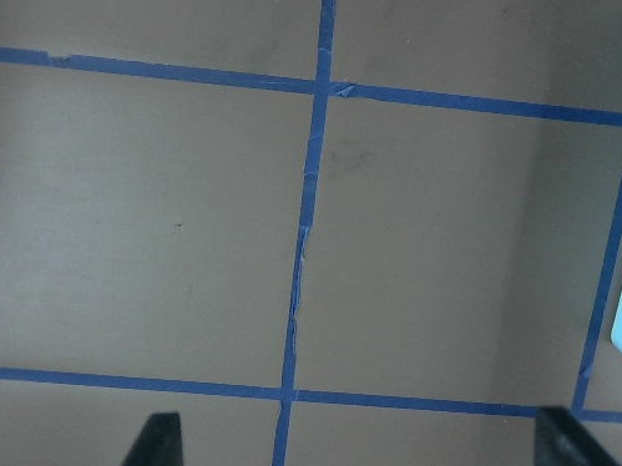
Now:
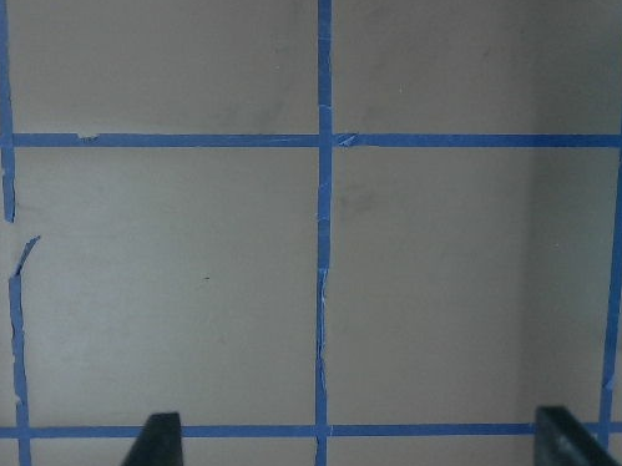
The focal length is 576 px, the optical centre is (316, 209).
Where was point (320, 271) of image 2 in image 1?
[302, 228]
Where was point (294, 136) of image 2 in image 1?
[288, 79]
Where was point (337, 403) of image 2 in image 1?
[306, 367]
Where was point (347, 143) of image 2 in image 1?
[344, 94]
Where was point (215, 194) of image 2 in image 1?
[195, 135]
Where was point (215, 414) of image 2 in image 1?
[176, 368]
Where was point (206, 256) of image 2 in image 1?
[180, 201]
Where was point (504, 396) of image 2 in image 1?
[479, 375]
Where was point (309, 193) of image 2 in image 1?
[298, 144]
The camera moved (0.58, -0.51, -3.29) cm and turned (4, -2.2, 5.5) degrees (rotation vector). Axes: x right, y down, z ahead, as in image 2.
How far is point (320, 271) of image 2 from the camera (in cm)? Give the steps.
Same point in image 1: (302, 228)
Lens distortion: small
With the camera's turn undone = (302, 228) rotated by (-4, 2.2, -5.5) degrees = (328, 269)
Shift in x = 328 - 320 = 8 px, too small to triangulate
Estimated depth ~ 46.5 cm
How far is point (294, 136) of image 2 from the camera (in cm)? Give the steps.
Same point in image 1: (288, 79)
Lens distortion: small
With the camera's turn undone = (288, 79) rotated by (-4, 2.2, -5.5) degrees = (300, 123)
Shift in y = 123 - 136 = -13 px
Pixels from centre = 123 - 209 = -86 px
Depth = (focal length * move down - pixels from centre * move ahead) / shift = (576 * (-0.51) - (-86) * (-3.29)) / (-13) = (-293.76 - 282.94) / (-13) = -576.7 / (-13) = 44.4 cm
